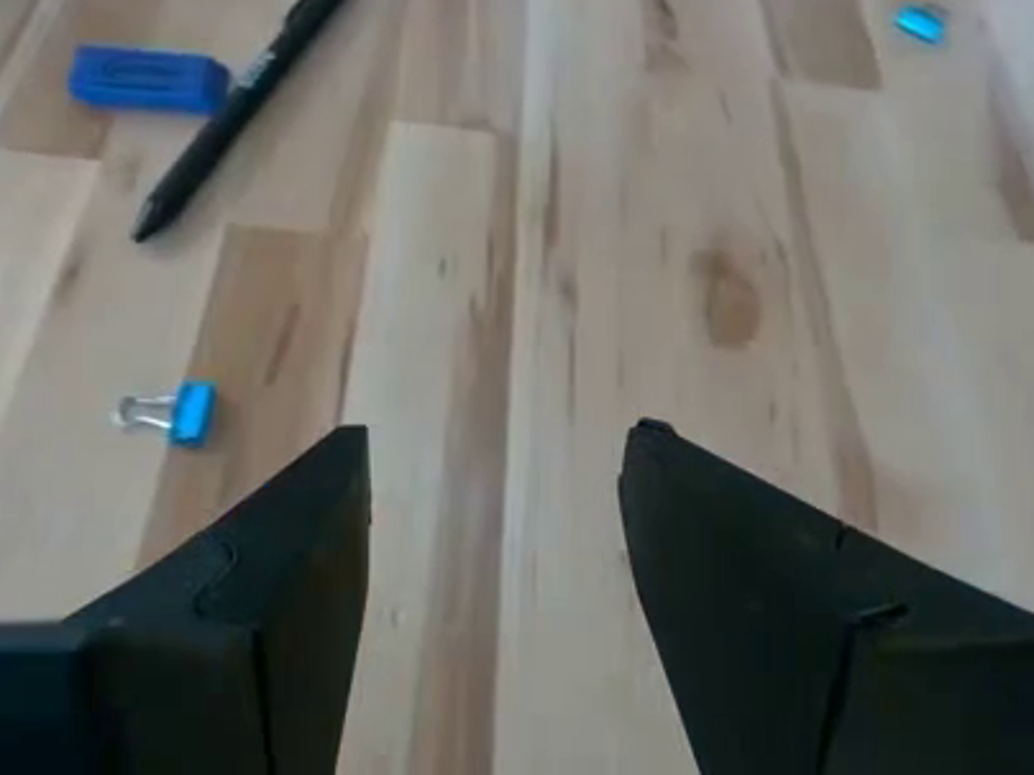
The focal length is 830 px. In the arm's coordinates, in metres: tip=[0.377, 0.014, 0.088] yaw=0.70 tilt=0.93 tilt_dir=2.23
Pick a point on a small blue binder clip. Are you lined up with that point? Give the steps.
Small blue binder clip: at (165, 410)
Spot straight below the gripper: (456, 634)
Offset right in the image ≈ -0.076 m
Offset up in the image ≈ 0.054 m
Image right, in the arm's axes = (cos(yaw), sin(yaw)) = (cos(0.70), sin(0.70)) = (0.765, 0.644)
Image up, in the arm's axes = (-sin(yaw), cos(yaw)) = (-0.644, 0.765)
Move = offset right × image right + offset up × image up = -0.076 × (0.765, 0.644) + 0.054 × (-0.644, 0.765) = (-0.093, -0.008) m
Target = tip + move = (0.377, 0.014) + (-0.093, -0.008) = (0.284, 0.006) m
Length of the move = √((-0.093)² + (-0.008)²) = 0.093 m
Lined up (within 0.02 m)? 0.093 ≥ 0.02, so no
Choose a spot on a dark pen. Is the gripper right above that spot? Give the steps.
Dark pen: at (246, 88)
Spot straight below the gripper: (456, 634)
Offset right in the image ≈ -0.067 m
Offset up in the image ≈ 0.164 m
Image right, in the arm's axes = (cos(yaw), sin(yaw)) = (cos(0.70), sin(0.70)) = (0.765, 0.644)
Image up, in the arm's axes = (-sin(yaw), cos(yaw)) = (-0.644, 0.765)
Move = offset right × image right + offset up × image up = -0.067 × (0.765, 0.644) + 0.164 × (-0.644, 0.765) = (-0.157, 0.082) m
Target = tip + move = (0.377, 0.014) + (-0.157, 0.082) = (0.220, 0.096) m
Length of the move = √((-0.157)² + 0.082²) = 0.177 m
Lined up (within 0.02 m)? 0.177 ≥ 0.02, so no
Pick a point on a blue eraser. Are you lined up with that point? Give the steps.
Blue eraser: at (144, 83)
Spot straight below the gripper: (456, 634)
Offset right in the image ≈ -0.099 m
Offset up in the image ≈ 0.163 m
Image right, in the arm's axes = (cos(yaw), sin(yaw)) = (cos(0.70), sin(0.70)) = (0.765, 0.644)
Image up, in the arm's axes = (-sin(yaw), cos(yaw)) = (-0.644, 0.765)
Move = offset right × image right + offset up × image up = -0.099 × (0.765, 0.644) + 0.163 × (-0.644, 0.765) = (-0.181, 0.061) m
Target = tip + move = (0.377, 0.014) + (-0.181, 0.061) = (0.196, 0.075) m
Length of the move = √((-0.181)² + 0.061²) = 0.191 m
Lined up (within 0.02 m)? 0.191 ≥ 0.02, so no
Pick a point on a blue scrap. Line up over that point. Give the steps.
Blue scrap: at (920, 24)
Spot straight below the gripper: (456, 634)
Offset right in the image ≈ 0.178 m
Offset up in the image ≈ 0.222 m
Image right, in the arm's axes = (cos(yaw), sin(yaw)) = (cos(0.70), sin(0.70)) = (0.765, 0.644)
Image up, in the arm's axes = (-sin(yaw), cos(yaw)) = (-0.644, 0.765)
Move = offset right × image right + offset up × image up = 0.178 × (0.765, 0.644) + 0.222 × (-0.644, 0.765) = (-0.007, 0.284) m
Target = tip + move = (0.377, 0.014) + (-0.007, 0.284) = (0.370, 0.298) m
Length of the move = √((-0.007)² + 0.284²) = 0.284 m
Already lined up (within 0.02 m)? 0.284 ≥ 0.02, so no
